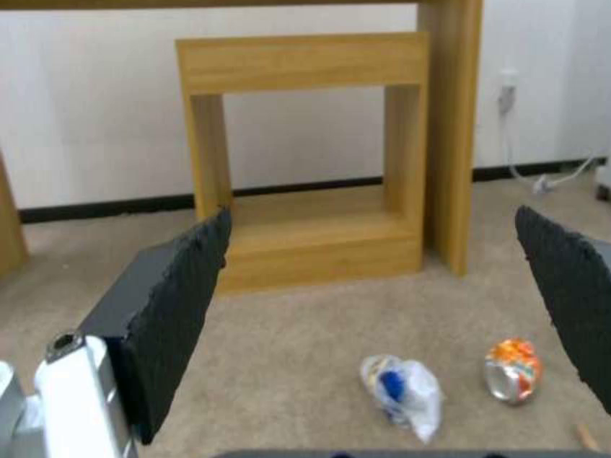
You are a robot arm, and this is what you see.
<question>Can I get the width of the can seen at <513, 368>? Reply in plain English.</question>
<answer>Measured across, the can seen at <513, 368> comes to 9.8 centimeters.</answer>
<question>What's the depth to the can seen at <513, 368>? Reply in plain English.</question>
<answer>The range from the camera to the can seen at <513, 368> is 58.8 centimeters.</answer>
